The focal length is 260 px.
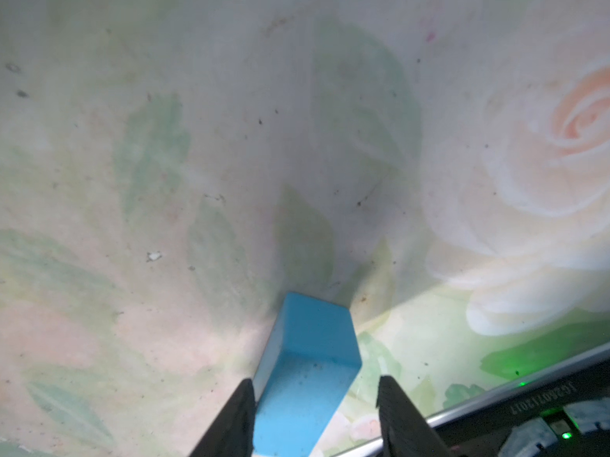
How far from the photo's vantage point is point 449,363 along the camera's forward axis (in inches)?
4.93

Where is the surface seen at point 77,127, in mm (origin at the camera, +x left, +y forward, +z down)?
(69, 82, -29)

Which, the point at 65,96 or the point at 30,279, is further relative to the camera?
the point at 30,279

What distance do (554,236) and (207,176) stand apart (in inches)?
5.14

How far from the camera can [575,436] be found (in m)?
0.116

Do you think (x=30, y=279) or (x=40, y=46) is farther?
(x=30, y=279)

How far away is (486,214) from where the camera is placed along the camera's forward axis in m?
0.095

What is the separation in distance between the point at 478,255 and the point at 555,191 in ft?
0.105

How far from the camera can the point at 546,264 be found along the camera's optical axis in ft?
0.342

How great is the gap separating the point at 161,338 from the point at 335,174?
0.329 ft

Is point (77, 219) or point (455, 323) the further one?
point (455, 323)

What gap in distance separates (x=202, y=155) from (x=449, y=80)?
79mm

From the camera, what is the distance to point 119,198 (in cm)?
9.1

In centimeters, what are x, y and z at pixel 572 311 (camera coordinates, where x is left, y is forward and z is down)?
(-11.9, 11.4, 3.5)

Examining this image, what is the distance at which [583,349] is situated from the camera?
12.4cm

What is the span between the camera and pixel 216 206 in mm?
92

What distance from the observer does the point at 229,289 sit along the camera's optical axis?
10.6 centimetres

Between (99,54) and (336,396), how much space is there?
120 millimetres

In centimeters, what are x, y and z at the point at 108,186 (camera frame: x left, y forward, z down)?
(6.6, 8.9, -1.3)

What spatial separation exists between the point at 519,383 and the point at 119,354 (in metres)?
0.196

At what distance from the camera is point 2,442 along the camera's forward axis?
143 millimetres
